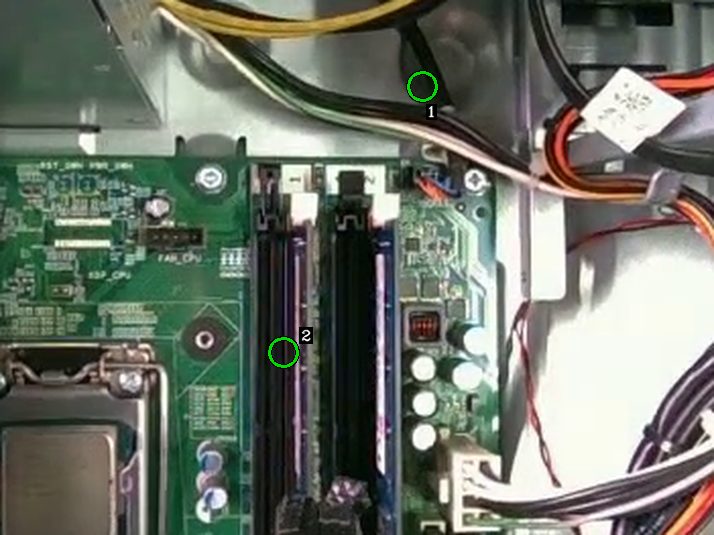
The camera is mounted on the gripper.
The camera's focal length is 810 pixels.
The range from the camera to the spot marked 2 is 21.4 cm.
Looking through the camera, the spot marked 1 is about 23.5 cm away.
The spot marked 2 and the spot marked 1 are 8.7 cm apart.
